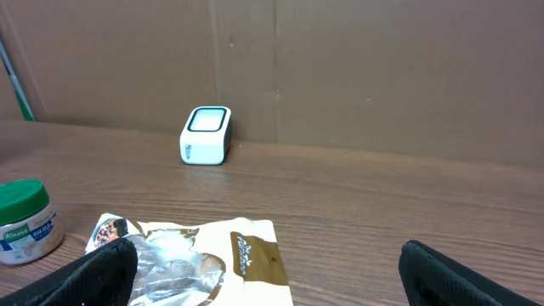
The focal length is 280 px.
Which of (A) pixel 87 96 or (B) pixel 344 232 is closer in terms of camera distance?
(B) pixel 344 232

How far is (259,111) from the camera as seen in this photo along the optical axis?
25.25 inches

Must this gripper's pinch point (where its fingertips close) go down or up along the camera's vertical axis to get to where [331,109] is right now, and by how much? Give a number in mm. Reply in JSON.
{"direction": "up", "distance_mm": 126}

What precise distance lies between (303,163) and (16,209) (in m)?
0.436

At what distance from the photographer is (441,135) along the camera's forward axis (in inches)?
21.70

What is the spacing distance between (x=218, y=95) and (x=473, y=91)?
20.52 inches

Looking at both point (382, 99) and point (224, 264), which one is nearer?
point (224, 264)

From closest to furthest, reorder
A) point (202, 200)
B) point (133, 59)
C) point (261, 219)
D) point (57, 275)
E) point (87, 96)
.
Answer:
point (57, 275)
point (261, 219)
point (202, 200)
point (133, 59)
point (87, 96)

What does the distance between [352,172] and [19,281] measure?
0.499 m

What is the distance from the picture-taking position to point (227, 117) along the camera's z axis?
58.3cm

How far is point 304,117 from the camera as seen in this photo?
24.28 inches

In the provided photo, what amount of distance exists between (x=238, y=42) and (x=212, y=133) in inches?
8.18

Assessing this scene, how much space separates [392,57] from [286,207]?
34.9cm

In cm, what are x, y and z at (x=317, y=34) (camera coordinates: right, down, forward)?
(9.4, -23.1, 54.1)

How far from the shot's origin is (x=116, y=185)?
49.4cm

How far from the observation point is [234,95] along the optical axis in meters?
0.643

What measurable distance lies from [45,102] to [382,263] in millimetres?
1012

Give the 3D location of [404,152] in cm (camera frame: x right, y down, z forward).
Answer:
(28.7, 0.1, 58.6)

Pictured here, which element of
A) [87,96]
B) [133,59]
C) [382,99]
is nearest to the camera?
[382,99]

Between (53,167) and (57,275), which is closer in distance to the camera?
(57,275)

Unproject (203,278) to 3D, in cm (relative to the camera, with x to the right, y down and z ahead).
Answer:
(-6.8, 13.0, 28.2)

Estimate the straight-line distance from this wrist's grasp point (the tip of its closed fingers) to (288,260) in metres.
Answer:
0.254

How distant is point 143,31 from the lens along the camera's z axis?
646mm

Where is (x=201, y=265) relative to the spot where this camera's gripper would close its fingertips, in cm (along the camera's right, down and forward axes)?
(-7.3, 8.8, 20.2)

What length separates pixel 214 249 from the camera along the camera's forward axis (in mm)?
315

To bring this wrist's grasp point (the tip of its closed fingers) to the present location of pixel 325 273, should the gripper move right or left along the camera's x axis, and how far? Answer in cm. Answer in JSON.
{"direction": "right", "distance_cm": 6.3}

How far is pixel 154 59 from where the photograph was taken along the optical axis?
669mm
